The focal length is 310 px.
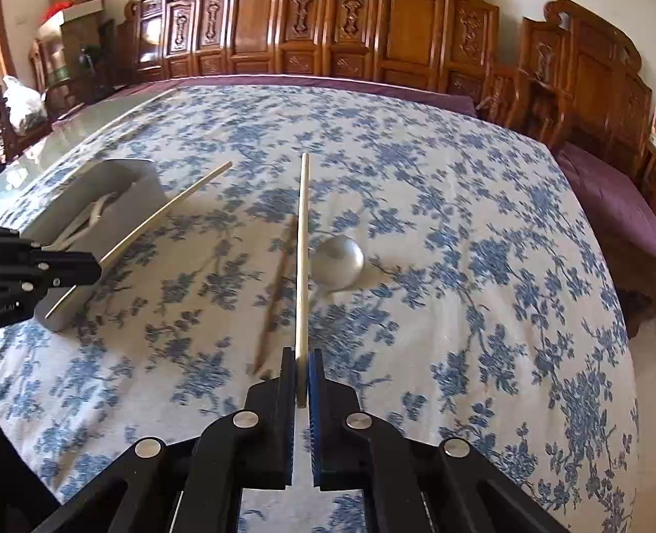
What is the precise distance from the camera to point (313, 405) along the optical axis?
0.09 meters

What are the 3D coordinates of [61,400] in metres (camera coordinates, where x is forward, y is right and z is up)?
(0.163, -0.208, -0.104)

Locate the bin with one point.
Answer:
(125, 193)

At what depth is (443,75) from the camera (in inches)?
40.12

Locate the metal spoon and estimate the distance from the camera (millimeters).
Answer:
[339, 262], 254 millimeters

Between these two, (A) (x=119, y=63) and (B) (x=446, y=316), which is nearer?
(B) (x=446, y=316)

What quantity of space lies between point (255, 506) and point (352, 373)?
10.8 cm

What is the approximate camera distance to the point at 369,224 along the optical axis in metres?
0.31

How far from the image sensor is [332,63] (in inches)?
44.58

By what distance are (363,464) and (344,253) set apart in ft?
0.66

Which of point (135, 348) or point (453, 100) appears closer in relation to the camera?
point (135, 348)

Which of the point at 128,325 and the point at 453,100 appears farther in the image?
the point at 453,100

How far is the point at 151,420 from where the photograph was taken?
16.8 cm

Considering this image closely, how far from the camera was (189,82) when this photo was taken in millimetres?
1205

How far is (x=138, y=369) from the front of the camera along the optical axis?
0.630ft

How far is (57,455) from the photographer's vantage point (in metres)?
0.13

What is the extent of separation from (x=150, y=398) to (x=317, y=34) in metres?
1.41

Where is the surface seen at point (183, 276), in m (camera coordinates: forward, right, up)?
(0.255, -0.126, -0.008)

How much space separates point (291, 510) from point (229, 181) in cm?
34.3
